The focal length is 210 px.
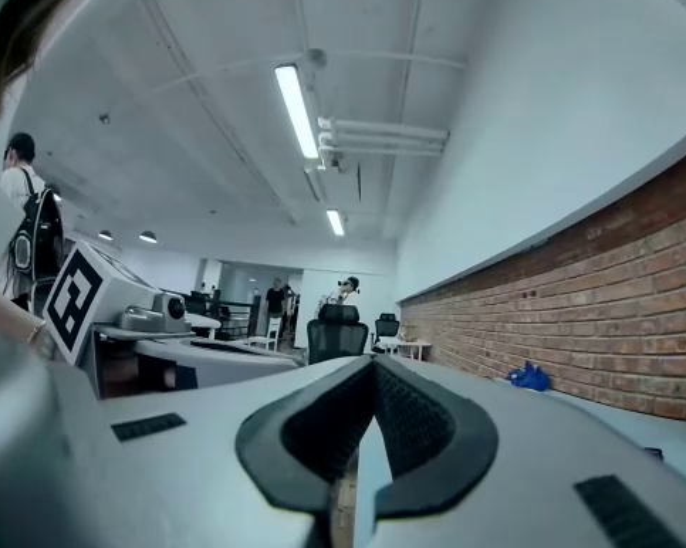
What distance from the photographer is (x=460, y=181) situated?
56.38 inches

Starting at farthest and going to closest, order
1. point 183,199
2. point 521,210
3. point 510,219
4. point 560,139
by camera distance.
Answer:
point 183,199, point 510,219, point 521,210, point 560,139

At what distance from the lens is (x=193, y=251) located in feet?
17.44

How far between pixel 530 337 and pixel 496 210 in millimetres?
696

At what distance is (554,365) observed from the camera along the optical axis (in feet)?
2.04

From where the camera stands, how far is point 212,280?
17.481ft

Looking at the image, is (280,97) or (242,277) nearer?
(280,97)

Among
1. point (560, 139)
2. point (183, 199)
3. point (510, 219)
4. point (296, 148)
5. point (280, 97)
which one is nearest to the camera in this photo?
point (560, 139)

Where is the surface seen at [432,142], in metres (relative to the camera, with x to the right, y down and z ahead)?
(0.884, -1.335, 1.812)

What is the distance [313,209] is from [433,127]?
10.566 ft

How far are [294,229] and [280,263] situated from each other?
0.95 m

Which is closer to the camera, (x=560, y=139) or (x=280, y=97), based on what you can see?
(x=560, y=139)

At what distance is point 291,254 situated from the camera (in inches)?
211.87

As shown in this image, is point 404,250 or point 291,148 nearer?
point 291,148

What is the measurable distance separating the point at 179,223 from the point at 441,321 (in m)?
6.97

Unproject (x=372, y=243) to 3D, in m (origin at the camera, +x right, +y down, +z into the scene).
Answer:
(0.739, -0.761, 5.280)

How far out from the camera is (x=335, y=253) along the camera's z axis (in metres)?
5.35

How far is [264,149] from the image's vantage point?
290.1cm

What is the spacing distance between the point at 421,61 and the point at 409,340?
314.6 centimetres

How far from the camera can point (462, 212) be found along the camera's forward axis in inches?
55.96

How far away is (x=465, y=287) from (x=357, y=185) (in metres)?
2.03

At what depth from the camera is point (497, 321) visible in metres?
1.12

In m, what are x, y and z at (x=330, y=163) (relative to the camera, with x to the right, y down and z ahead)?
(-0.186, -1.355, 2.466)
